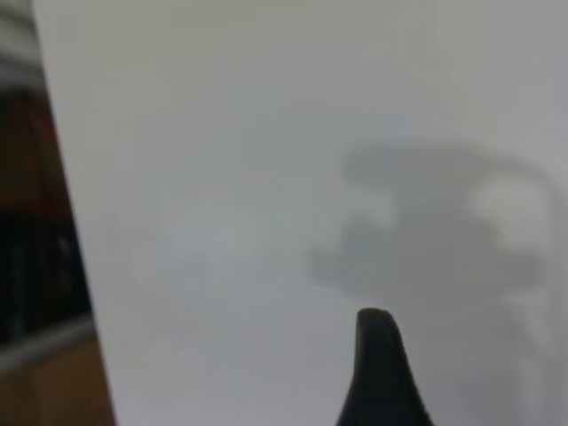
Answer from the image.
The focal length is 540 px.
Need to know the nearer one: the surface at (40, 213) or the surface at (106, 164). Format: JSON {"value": "surface at (106, 164)"}
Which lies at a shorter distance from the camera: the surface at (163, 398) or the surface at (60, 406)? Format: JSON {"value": "surface at (163, 398)"}
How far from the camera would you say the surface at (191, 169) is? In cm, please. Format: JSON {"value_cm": 46.0}
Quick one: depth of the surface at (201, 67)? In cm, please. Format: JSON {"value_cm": 45.0}
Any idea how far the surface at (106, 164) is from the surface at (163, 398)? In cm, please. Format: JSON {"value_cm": 21.2}
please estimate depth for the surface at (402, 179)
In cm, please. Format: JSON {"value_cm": 41.2}
